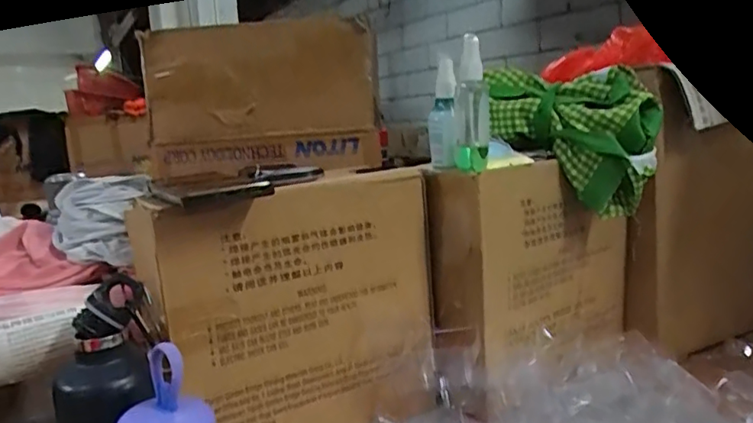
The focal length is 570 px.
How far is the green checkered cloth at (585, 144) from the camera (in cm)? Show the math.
Endpoints: (490, 124), (662, 123)
Physical size ≈ 19.9 cm
Size in the image = √((662 - 490)² + (124 - 123)²) = 172 px
Depth = focal length · physical size / size in the image = 570 · 19.9 / 172 = 65.9 cm
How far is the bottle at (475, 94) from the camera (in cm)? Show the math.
Endpoints: (473, 33), (472, 172)
Physical size ≈ 14.1 cm
Size in the image = √((473 - 472)² + (172 - 33)²) = 139 px
Depth = focal length · physical size / size in the image = 570 · 14.1 / 139 = 57.8 cm
